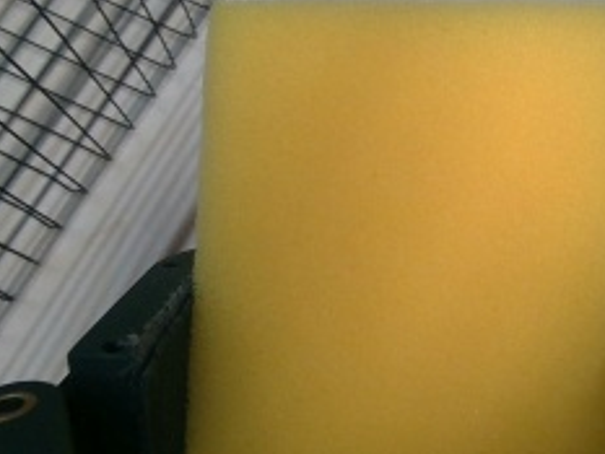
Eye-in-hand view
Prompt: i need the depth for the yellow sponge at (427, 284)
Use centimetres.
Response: 8cm

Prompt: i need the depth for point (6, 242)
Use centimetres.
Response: 19cm

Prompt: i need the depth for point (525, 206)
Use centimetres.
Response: 8cm

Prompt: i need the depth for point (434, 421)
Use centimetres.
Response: 7cm

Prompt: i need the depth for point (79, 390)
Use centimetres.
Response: 7cm

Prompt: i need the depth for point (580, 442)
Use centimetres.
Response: 7cm

